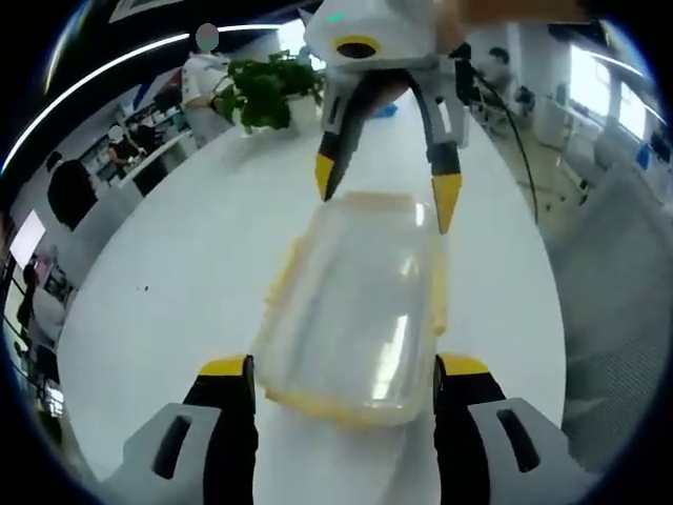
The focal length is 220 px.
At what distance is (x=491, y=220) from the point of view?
0.826 feet

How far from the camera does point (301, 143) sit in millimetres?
526

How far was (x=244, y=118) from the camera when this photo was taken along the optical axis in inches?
20.92

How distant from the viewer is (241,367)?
0.278 ft

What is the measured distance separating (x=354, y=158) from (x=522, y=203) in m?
0.319

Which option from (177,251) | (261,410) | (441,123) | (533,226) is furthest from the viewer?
(177,251)

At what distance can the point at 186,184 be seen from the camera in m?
0.553

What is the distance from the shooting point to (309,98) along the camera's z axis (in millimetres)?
494

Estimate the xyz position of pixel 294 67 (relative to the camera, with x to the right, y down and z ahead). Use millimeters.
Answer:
(-124, -476, 420)

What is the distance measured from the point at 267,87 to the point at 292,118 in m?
0.118

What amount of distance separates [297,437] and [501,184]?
0.439m

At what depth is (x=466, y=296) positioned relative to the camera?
195 mm

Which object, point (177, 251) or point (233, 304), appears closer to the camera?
point (233, 304)

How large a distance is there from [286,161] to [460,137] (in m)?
0.420

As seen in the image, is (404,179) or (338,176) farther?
(404,179)

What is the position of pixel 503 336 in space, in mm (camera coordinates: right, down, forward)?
(150, 78, 159)

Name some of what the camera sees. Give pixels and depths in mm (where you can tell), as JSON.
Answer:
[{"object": "potted plant", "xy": [263, 89], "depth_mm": 425}, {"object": "white tabletop", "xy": [179, 274], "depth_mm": 288}, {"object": "clear plastic food container", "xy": [358, 305]}]

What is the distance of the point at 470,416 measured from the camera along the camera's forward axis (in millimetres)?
49
